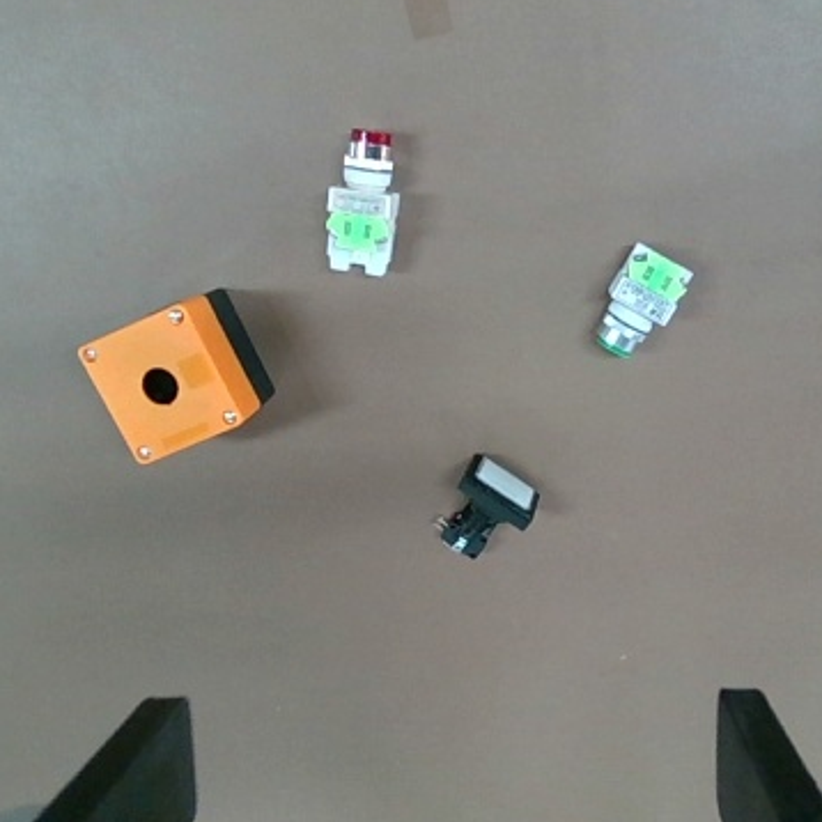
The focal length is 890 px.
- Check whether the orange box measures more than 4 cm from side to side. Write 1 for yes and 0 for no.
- 1
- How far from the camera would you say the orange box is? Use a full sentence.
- The orange box has a depth from the camera of 50.5 cm.
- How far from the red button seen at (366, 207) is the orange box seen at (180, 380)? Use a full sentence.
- Between the orange box and the red button, the distance is 14.4 cm.
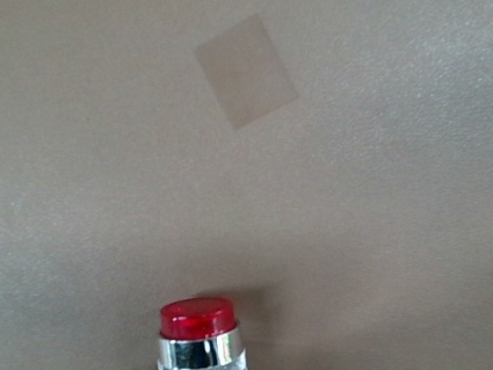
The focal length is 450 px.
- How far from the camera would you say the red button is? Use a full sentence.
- The red button has a depth from the camera of 13.5 cm.
